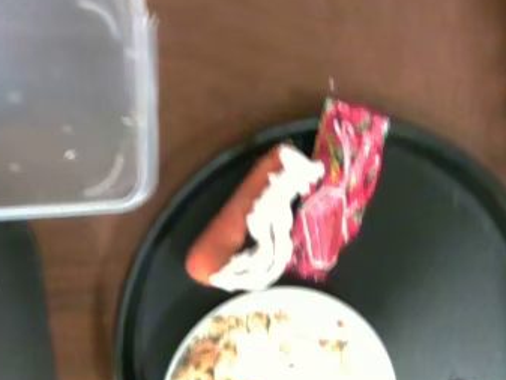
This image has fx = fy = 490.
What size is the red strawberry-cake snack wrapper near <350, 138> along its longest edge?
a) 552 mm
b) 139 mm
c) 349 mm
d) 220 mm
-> b
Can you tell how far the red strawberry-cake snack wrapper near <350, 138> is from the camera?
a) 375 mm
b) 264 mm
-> a
